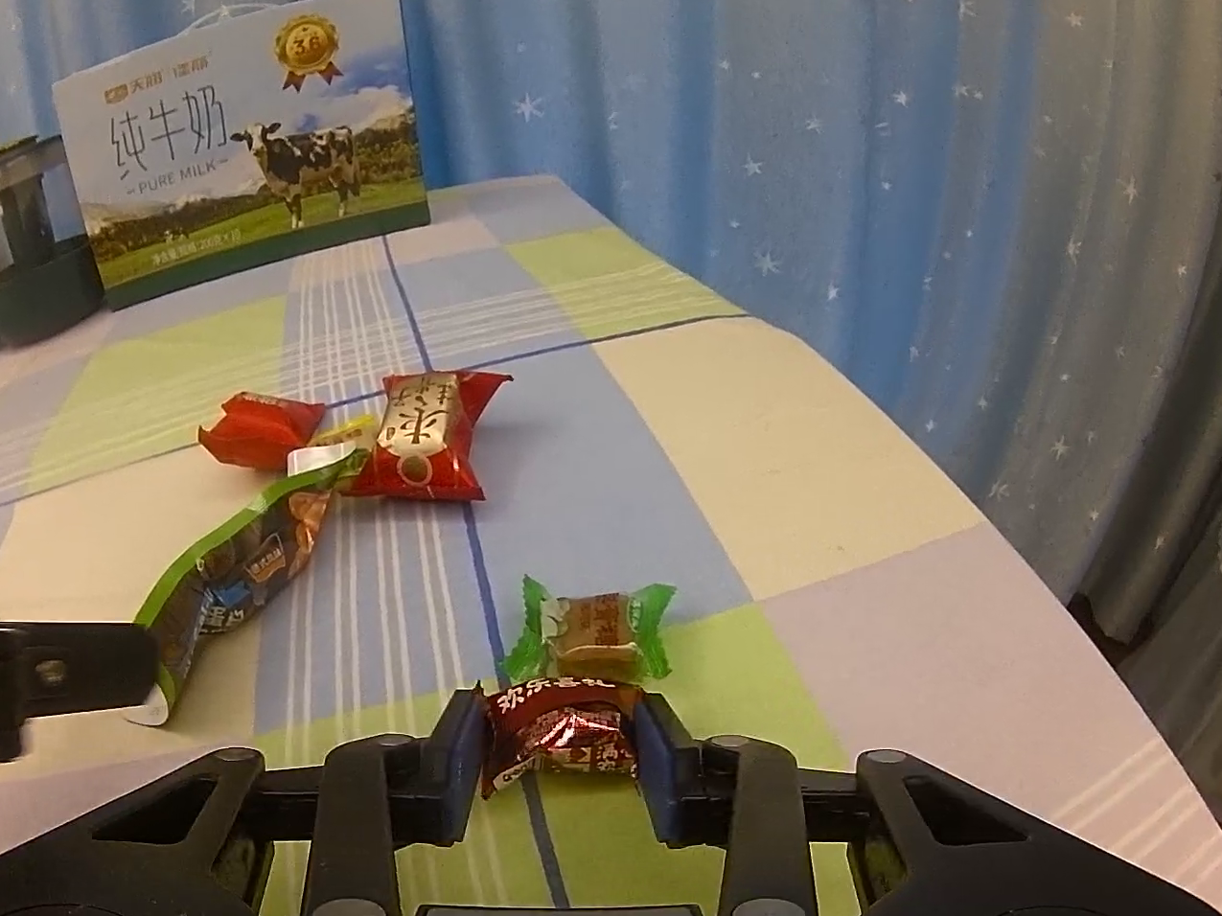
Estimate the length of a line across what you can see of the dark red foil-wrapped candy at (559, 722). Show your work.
True span ≈ 1.9 cm
Endpoints: (554, 678), (565, 768)
Span in the image = √((565 − 554)² + (768 − 678)²) = 91 px
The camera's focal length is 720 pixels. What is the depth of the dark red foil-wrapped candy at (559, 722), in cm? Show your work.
Distance = focal length × true span ÷ span in the image = 720 × 1.9 ÷ 91 = 15.0 cm
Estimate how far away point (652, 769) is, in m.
0.112
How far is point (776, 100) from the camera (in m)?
0.603
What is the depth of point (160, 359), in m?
0.382
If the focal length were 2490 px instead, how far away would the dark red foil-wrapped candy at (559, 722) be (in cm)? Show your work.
Distance = focal length × true span ÷ span in the image = 2490 × 1.9 ÷ 91 = 52.0 cm
